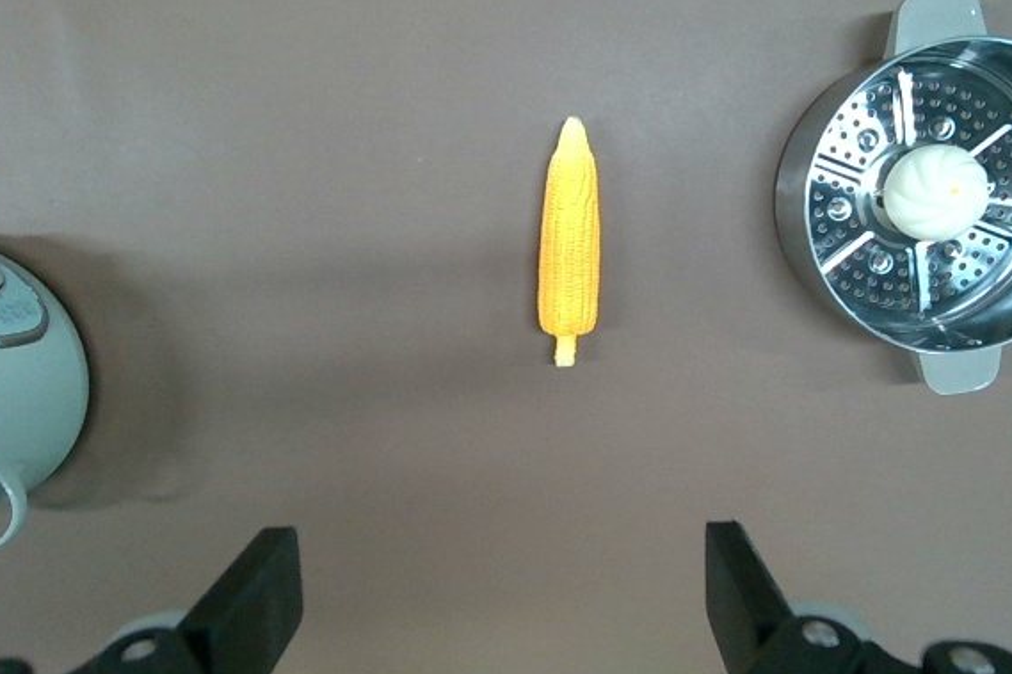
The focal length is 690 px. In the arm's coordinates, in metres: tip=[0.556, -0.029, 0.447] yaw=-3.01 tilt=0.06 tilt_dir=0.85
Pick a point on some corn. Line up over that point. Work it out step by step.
Corn: at (568, 249)
Spot straight below the gripper: (555, 278)
Gap right in the picture ≈ 0.011 m
Gap up in the picture ≈ 0.024 m
Picture right, in the arm's axes = (cos(yaw), sin(yaw)) = (cos(-3.01), sin(-3.01)) = (-0.991, -0.131)
Picture up, in the arm's axes = (-sin(yaw), cos(yaw)) = (0.131, -0.991)
Move = gap right × picture right + gap up × picture up = 0.011 × (-0.991, -0.131) + 0.024 × (0.131, -0.991) = (-0.008, -0.025) m
Target = tip + move = (0.556, -0.029) + (-0.008, -0.025) = (0.548, -0.054) m
Length of the move = √((-0.008)² + (-0.025)²) = 0.026 m
Already lined up (within 0.02 m)? 0.026 ≥ 0.02, so no
